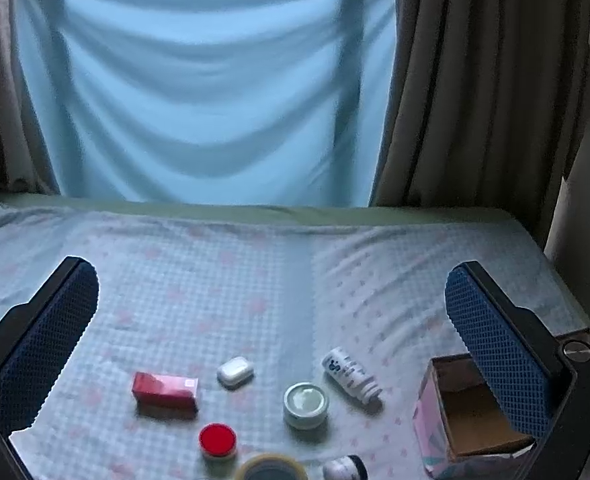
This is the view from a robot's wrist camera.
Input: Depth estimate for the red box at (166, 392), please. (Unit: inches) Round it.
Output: Its depth is about 24 in.
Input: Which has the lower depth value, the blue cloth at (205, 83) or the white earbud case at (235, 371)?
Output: the white earbud case
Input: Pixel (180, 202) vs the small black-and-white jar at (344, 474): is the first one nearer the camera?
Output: nope
